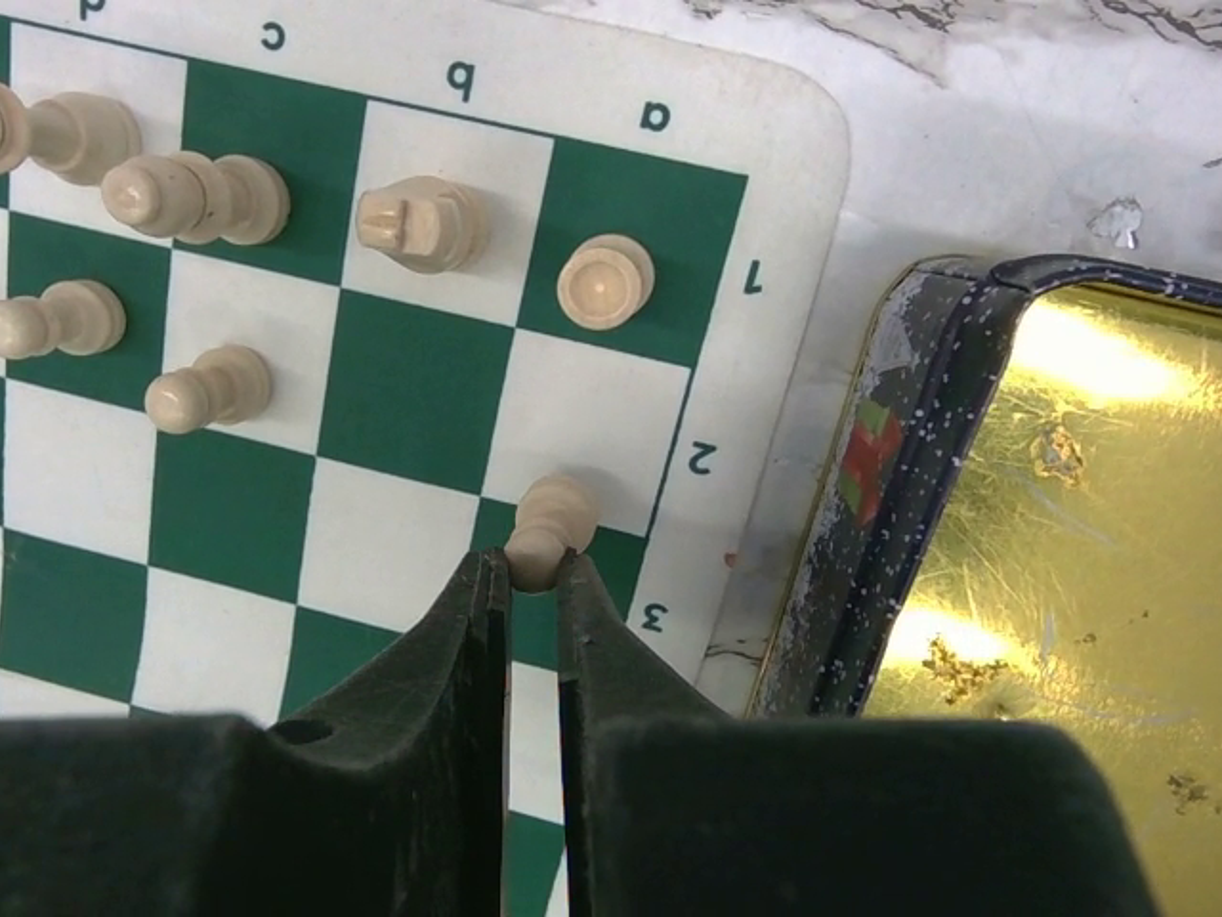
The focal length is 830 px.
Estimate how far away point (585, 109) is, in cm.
15.5
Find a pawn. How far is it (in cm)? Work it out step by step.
Pixel: (209, 392)
Endpoints: (199, 358), (215, 423)
Span in the image = sqrt((215 - 199)^2 + (423 - 358)^2) = 67 px
Real span ≈ 1.3 cm
Distance from the camera = focal length * real span / span in the image = 830 * 1.3 / 67 = 16.1 cm
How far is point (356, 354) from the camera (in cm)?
17.3
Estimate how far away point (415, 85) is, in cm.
15.7
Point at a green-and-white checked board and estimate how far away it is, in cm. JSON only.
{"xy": [23, 558], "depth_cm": 19.7}
